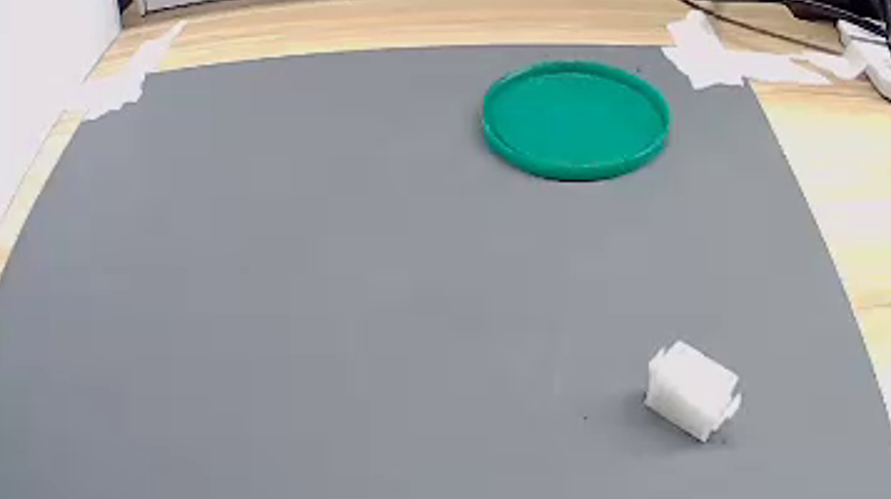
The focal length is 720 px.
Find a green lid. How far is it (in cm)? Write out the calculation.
Pixel: (575, 121)
Edge pixels: (482, 119), (670, 119)
Size in the image = 670 - 482 = 188 px
Physical size ~ 8.6 cm
Depth = focal length * physical size / size in the image = 720 * 8.6 / 188 = 32.9 cm
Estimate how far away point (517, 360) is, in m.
0.230
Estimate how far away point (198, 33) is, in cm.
41.0
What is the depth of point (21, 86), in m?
0.286
